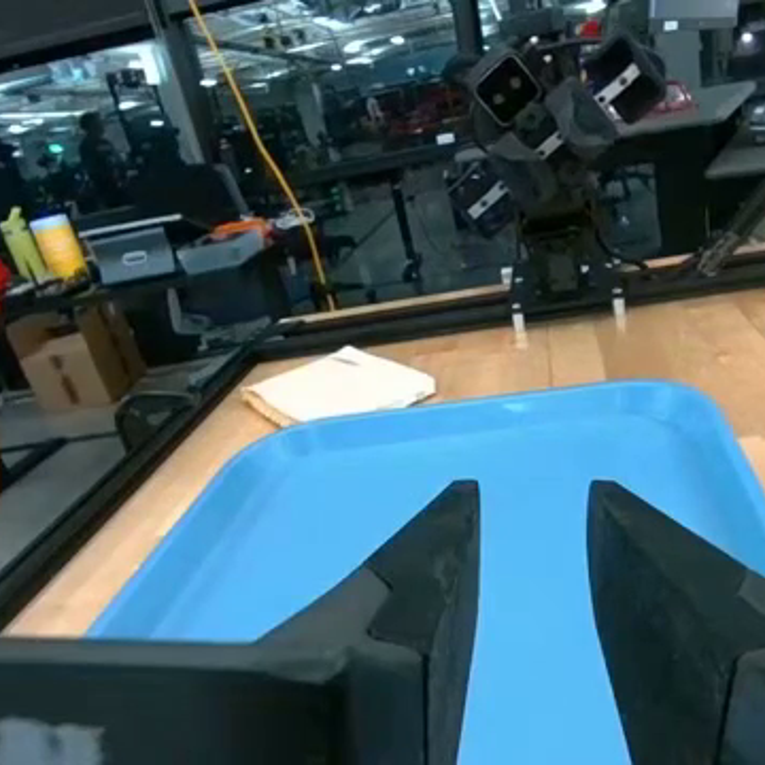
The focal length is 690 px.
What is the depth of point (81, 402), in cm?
302.6
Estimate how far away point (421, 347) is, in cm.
75.6
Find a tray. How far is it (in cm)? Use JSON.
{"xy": [321, 489], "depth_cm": 49.7}
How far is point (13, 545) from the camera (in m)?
2.15
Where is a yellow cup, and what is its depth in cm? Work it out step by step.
Position in the image: (62, 251)
Edge pixels: (46, 217), (72, 276)
Size in pixels = sqrt((72 - 46)^2 + (276 - 217)^2) = 64 px
Real size: about 16.8 cm
Depth = focal length * real size / size in pixels = 690 * 16.8 / 64 = 181.1 cm
